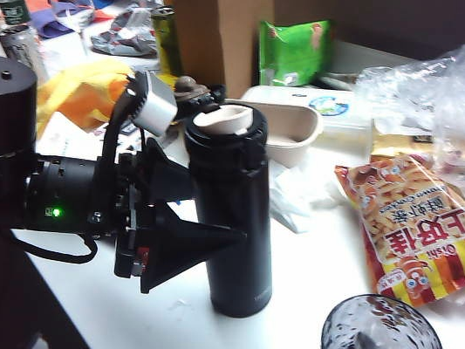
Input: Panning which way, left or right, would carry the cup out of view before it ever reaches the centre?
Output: Left.
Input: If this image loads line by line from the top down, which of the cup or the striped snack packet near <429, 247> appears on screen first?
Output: The striped snack packet.
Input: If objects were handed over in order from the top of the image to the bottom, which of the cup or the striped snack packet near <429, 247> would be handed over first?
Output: The striped snack packet.
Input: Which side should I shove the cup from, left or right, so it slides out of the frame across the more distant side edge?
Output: Right.
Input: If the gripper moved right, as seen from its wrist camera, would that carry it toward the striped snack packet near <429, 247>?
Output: Yes.
